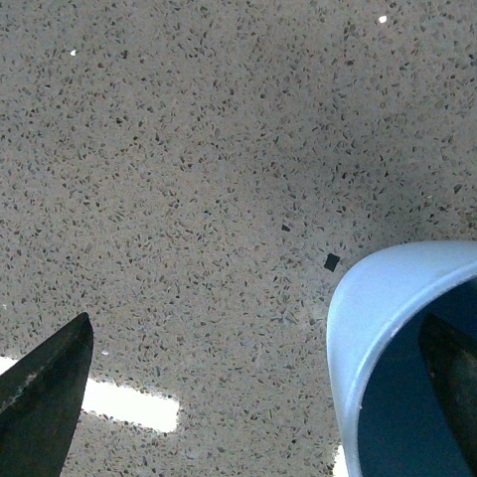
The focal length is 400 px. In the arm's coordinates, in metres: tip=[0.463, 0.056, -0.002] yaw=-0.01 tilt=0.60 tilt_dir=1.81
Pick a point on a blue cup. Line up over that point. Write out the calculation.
Blue cup: at (365, 329)
Spot straight below the gripper: (261, 301)
Error right in the picture: about 0.027 m
Error up in the picture: about 0.002 m
Picture right, in the arm's axes = (cos(yaw), sin(yaw)) = (cos(-0.01), sin(-0.01)) = (1.000, -0.010)
Picture up, in the arm's axes = (-sin(yaw), cos(yaw)) = (0.010, 1.000)
Move = error right * picture right + error up * picture up = 0.027 * (1.000, -0.010) + 0.002 * (0.010, 1.000) = (0.027, 0.002) m
Goal = tip + move = (0.463, 0.056) + (0.027, 0.002) = (0.490, 0.058) m
Distance to move = sqrt(0.027^2 + 0.002^2) = 0.027 m
Lined up already (within 0.02 m)? 0.027 >= 0.02, so no
